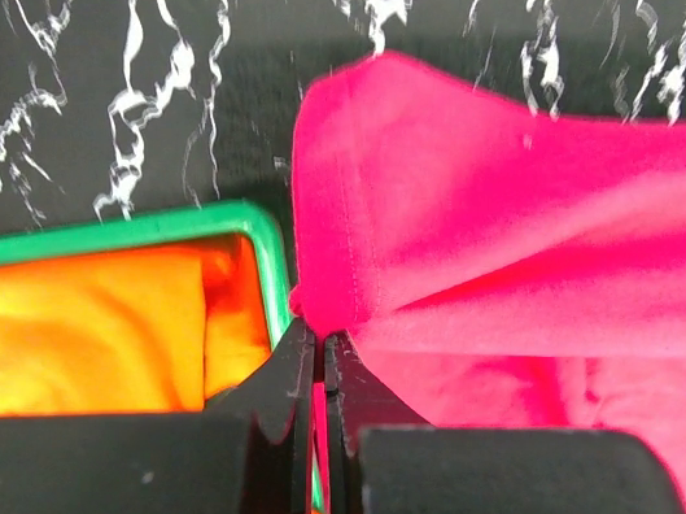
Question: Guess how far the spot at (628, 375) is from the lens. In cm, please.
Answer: 27.3

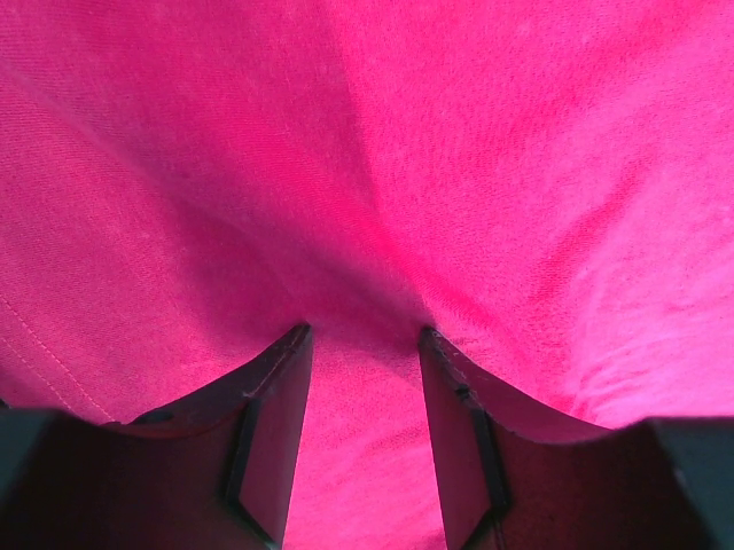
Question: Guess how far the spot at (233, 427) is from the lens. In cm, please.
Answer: 7.1

